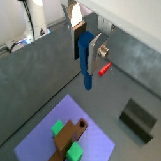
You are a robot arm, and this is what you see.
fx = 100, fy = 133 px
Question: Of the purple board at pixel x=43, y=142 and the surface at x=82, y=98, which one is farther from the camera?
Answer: Of the surface at x=82, y=98 and the purple board at pixel x=43, y=142, the more remote from the camera is the surface at x=82, y=98.

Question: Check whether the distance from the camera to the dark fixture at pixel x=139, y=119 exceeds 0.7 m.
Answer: no

